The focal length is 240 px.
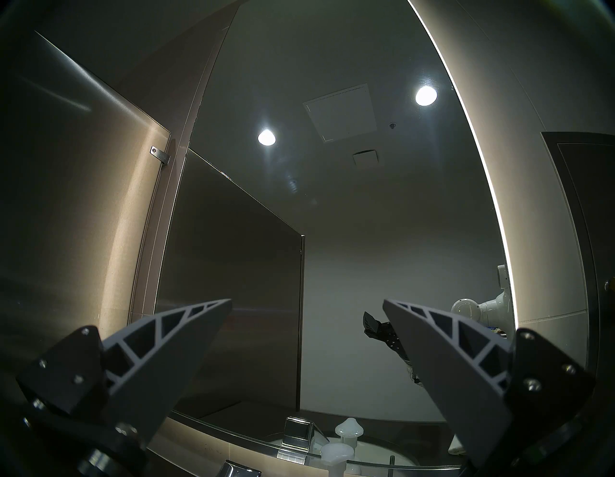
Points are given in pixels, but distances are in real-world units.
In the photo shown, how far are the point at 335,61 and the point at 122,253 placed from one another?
171.2 centimetres

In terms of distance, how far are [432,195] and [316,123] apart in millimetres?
1231

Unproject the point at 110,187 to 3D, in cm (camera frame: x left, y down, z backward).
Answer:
(50.5, -13.4, -52.8)

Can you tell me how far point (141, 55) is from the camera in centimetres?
95.9

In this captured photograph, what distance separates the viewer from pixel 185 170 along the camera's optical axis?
2.438ft

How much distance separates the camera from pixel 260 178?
7.900 ft

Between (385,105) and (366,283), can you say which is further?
(366,283)

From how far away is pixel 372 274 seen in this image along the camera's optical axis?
2081mm

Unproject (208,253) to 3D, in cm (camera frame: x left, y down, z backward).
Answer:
(34.5, 4.8, -80.5)

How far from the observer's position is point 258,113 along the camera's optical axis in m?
1.818

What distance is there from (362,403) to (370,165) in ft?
7.012

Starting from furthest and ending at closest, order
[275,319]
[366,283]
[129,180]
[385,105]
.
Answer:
[366,283] → [385,105] → [275,319] → [129,180]

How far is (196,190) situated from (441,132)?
6.812 ft

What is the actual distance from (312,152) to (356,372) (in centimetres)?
198.1

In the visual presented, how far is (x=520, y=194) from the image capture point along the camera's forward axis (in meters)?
0.315

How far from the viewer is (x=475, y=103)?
1.256 feet

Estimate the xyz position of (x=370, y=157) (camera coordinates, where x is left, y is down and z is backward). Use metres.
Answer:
(-0.604, -0.774, -2.164)

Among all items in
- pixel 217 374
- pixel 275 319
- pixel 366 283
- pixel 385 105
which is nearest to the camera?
pixel 217 374

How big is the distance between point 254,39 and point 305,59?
369 mm

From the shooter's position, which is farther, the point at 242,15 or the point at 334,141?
the point at 334,141

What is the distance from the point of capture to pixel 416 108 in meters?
1.741

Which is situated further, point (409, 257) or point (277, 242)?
point (409, 257)

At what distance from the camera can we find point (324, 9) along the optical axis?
47.29 inches
